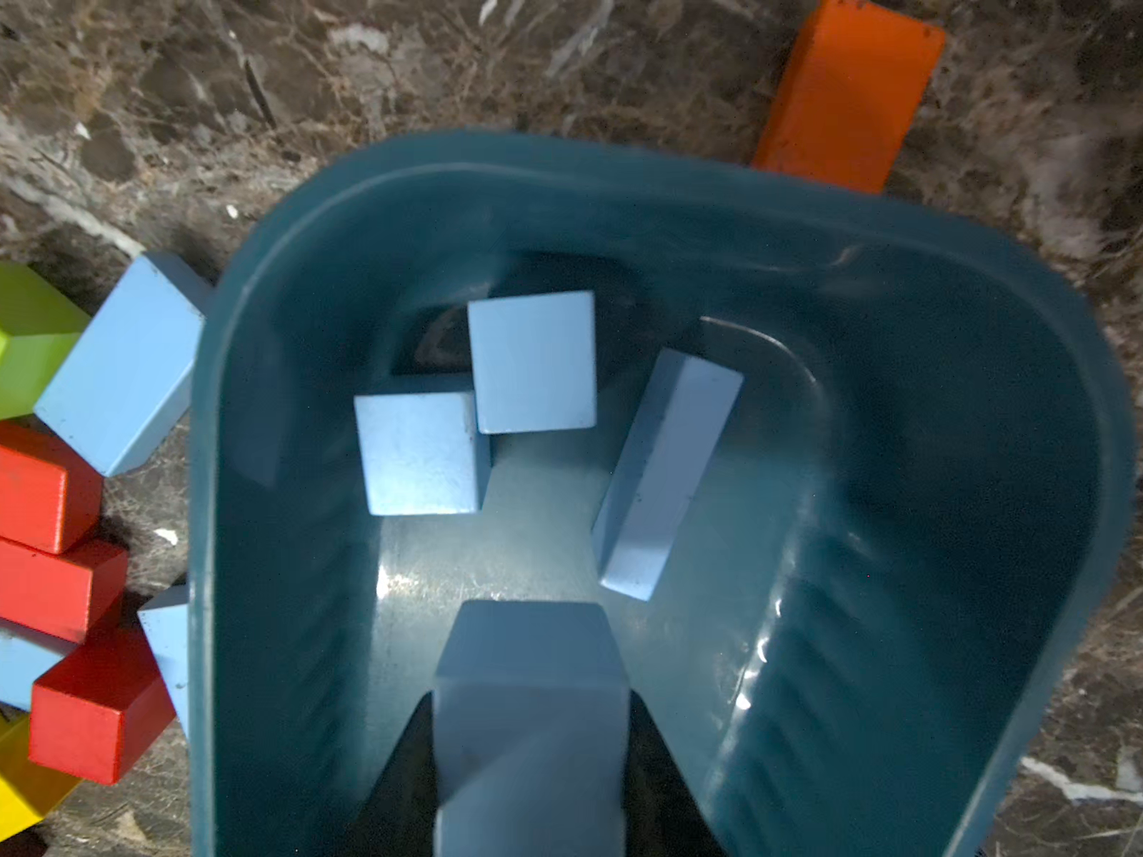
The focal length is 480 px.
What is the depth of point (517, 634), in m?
0.087
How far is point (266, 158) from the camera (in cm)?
13.8
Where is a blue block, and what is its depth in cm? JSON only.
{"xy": [116, 397], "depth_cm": 14.2}
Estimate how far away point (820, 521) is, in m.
0.148
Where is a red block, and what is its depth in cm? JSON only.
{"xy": [102, 703], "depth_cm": 15.2}
